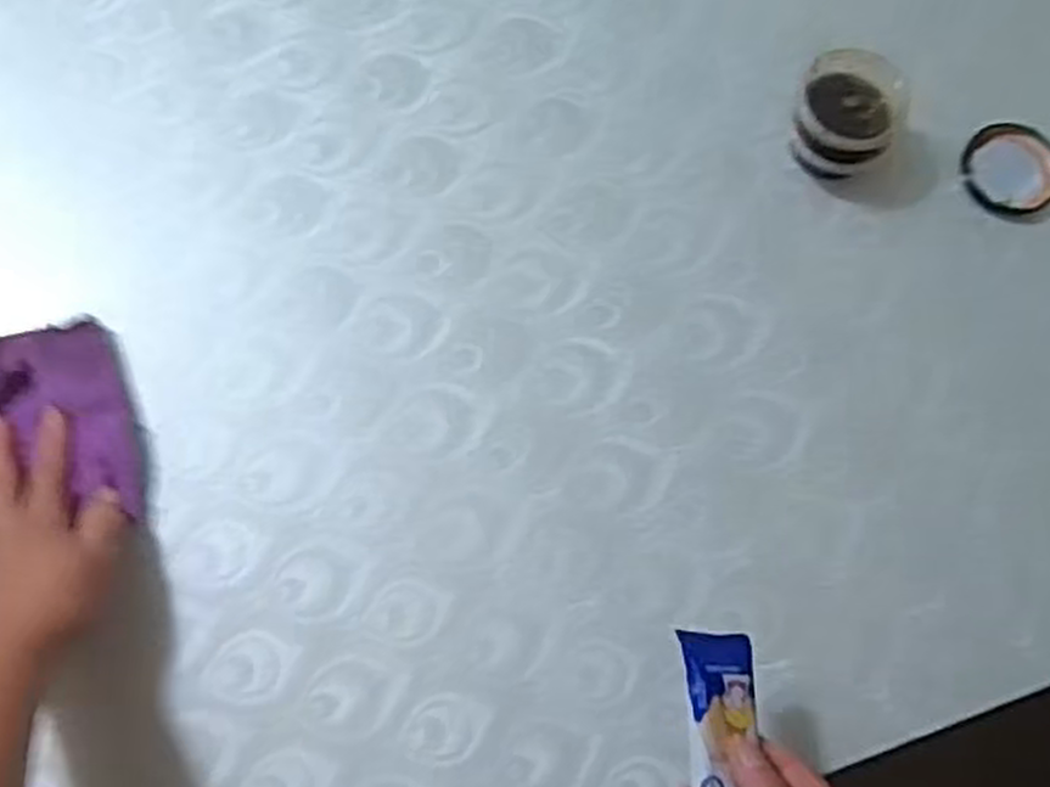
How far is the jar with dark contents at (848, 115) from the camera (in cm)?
62.6
